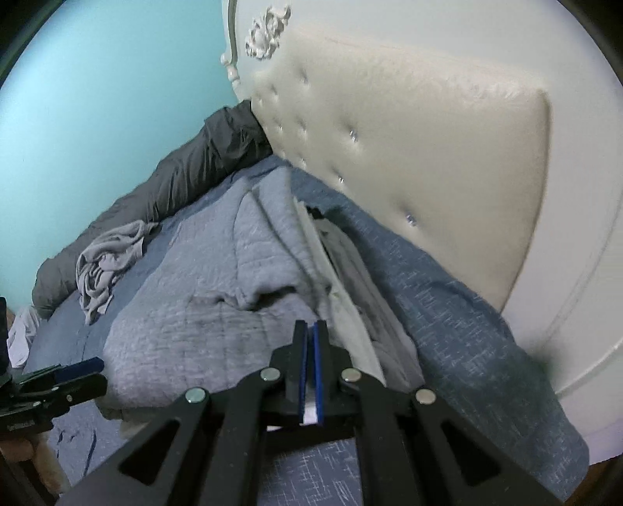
* **the crumpled grey cloth at (x=109, y=261) vs the bed at (x=448, y=296) nearer:** bed
* **the spot at pixel (x=491, y=149) range from camera (m):** 0.105
* **closest between the spot at pixel (x=336, y=382) and the spot at pixel (x=451, y=328):** spot at pixel (x=336, y=382)
* **shallower of the spot at pixel (x=221, y=95) and the spot at pixel (x=134, y=260):** spot at pixel (x=134, y=260)
* **the spot at pixel (x=274, y=408) observed depth (m):** 0.065
* **estimated depth of the spot at pixel (x=197, y=161) (m):** 0.790
